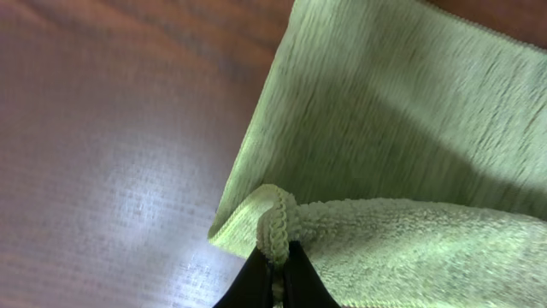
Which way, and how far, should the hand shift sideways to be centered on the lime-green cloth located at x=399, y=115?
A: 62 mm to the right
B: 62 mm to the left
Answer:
A
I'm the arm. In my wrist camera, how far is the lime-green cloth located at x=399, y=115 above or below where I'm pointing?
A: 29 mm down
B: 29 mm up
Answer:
B
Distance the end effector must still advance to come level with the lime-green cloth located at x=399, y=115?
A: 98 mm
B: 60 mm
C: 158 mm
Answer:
B
